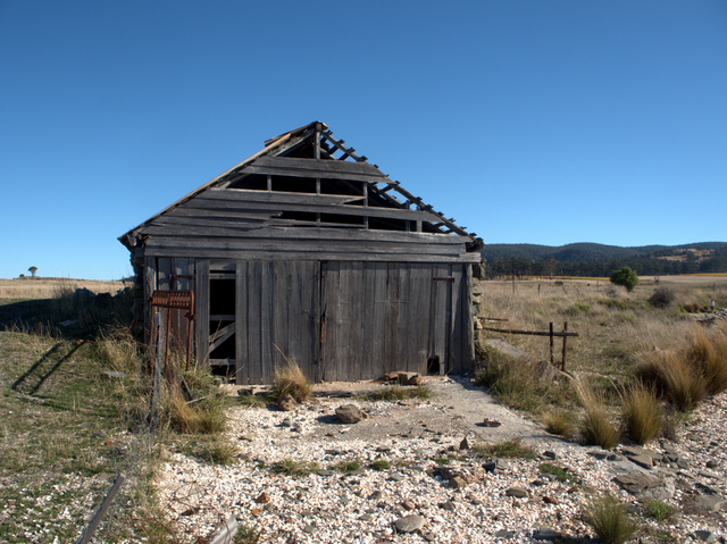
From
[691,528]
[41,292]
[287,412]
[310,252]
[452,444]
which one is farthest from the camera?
[41,292]

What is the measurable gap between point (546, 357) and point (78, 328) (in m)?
10.2

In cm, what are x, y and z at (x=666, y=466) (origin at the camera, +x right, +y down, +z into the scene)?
(353, 227, 567)

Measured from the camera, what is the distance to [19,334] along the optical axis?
30.5 feet

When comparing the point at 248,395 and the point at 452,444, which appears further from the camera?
the point at 248,395

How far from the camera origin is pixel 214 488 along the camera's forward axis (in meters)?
4.43

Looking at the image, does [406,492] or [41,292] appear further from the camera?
[41,292]

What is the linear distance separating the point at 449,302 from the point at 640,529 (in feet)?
19.0

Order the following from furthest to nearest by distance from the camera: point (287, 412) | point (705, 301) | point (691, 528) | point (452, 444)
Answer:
point (705, 301), point (287, 412), point (452, 444), point (691, 528)

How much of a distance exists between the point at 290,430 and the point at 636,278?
3309cm

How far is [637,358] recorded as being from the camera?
949cm

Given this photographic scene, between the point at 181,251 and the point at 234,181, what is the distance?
1.54 metres

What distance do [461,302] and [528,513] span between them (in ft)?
18.4

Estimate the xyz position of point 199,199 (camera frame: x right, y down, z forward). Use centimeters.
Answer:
(-281, -124, 831)

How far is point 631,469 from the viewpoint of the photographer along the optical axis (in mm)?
5367

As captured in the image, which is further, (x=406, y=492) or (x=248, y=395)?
(x=248, y=395)

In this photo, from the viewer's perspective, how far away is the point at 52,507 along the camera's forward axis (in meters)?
3.69

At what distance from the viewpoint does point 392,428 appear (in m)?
6.52

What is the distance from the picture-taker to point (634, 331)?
44.3 ft

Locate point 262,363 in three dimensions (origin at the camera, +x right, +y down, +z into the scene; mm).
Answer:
(-1789, 1637, 8648)

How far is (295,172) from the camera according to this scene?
29.2 ft

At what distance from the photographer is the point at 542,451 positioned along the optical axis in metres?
5.76

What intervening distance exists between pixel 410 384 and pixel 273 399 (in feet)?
8.40
